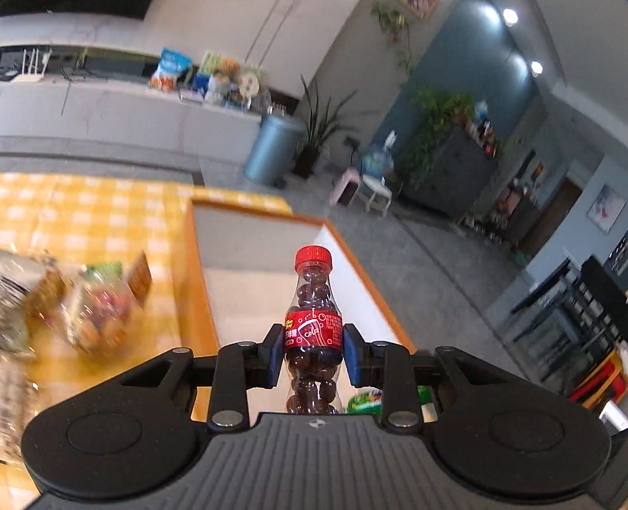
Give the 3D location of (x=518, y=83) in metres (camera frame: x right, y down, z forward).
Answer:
(2.339, -1.989, 2.450)

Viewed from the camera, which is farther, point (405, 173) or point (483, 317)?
point (405, 173)

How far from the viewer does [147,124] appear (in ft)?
4.148

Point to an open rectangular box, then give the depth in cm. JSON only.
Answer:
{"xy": [251, 281], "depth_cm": 41.6}

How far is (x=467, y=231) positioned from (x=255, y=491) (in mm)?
3881

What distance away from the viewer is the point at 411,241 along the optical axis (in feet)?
6.735

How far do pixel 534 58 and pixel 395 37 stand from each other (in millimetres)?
1971

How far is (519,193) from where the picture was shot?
13.003 ft

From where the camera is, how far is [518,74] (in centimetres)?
234.2

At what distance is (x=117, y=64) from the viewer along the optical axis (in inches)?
44.07

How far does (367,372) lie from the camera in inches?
3.90

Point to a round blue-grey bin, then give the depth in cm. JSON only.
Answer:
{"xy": [273, 149], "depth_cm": 152.0}

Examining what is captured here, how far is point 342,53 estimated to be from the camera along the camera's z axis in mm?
1674

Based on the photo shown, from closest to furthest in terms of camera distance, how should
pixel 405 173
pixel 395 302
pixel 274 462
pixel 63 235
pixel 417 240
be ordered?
pixel 274 462, pixel 63 235, pixel 395 302, pixel 417 240, pixel 405 173

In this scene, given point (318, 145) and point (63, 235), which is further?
point (318, 145)

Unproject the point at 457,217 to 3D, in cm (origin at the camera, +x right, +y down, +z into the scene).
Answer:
(163.9, -43.5, 316.1)

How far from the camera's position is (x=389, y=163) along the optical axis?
2.235m

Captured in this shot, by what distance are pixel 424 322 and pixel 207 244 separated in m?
1.217

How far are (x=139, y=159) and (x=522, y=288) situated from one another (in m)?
3.787

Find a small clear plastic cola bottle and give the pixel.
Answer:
(313, 313)
